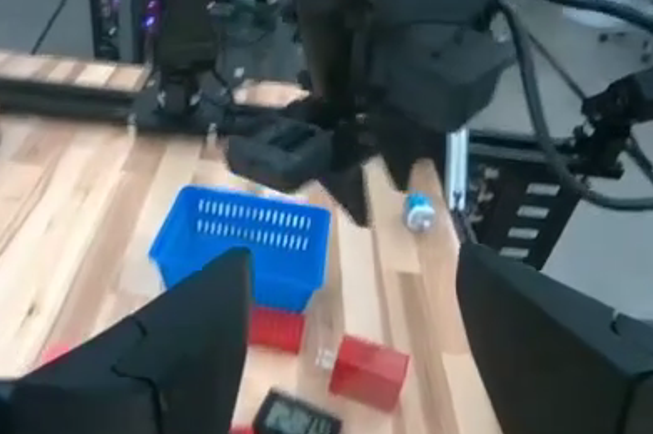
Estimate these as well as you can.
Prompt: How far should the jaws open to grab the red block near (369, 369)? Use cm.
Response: 5.4 centimeters.

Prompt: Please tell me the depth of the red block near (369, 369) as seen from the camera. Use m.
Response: 0.424 meters.

